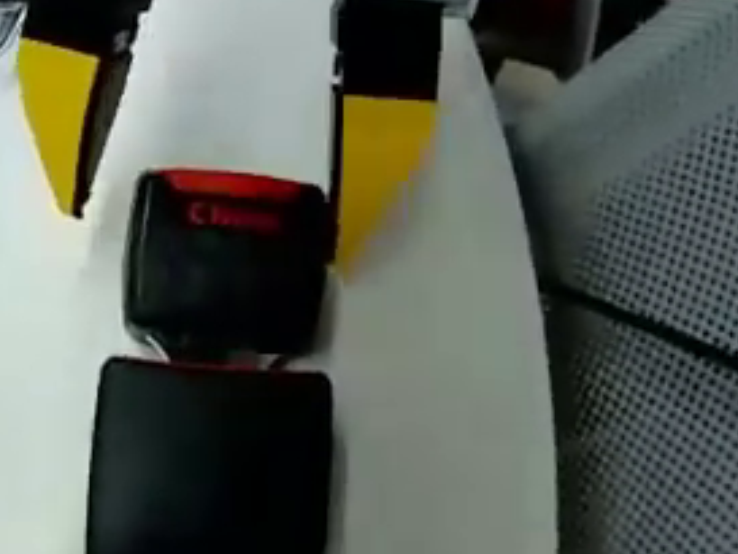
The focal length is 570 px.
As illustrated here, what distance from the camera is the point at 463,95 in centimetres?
21.6

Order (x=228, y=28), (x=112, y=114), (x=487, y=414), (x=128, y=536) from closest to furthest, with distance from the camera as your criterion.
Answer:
(x=128, y=536)
(x=112, y=114)
(x=487, y=414)
(x=228, y=28)

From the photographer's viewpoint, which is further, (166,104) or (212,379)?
(166,104)

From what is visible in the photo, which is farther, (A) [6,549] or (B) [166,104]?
(B) [166,104]

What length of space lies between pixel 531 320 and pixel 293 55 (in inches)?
4.92

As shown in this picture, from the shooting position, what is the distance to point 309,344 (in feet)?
0.454

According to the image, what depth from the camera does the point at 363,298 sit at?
0.534ft

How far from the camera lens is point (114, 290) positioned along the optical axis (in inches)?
5.61

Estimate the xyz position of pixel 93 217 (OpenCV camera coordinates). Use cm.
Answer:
(-7.8, -1.8, 15.0)

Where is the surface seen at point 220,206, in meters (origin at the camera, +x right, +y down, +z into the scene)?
(-0.035, -0.017, 0.132)

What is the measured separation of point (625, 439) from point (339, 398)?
10.3 centimetres

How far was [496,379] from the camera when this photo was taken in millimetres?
164

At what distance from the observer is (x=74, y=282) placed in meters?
0.140

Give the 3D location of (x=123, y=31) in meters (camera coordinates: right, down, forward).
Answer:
(-0.051, -0.057, 0.111)

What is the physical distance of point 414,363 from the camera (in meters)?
0.159

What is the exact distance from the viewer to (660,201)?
0.180 meters

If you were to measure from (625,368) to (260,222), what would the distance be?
0.436 ft

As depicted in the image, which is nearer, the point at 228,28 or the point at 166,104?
the point at 166,104

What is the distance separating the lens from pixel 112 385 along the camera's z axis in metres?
0.101

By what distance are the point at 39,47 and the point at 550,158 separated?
18.4 centimetres

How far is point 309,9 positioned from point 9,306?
0.165m

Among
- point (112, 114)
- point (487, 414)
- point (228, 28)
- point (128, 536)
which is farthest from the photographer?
point (228, 28)

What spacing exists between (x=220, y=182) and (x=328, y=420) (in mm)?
63
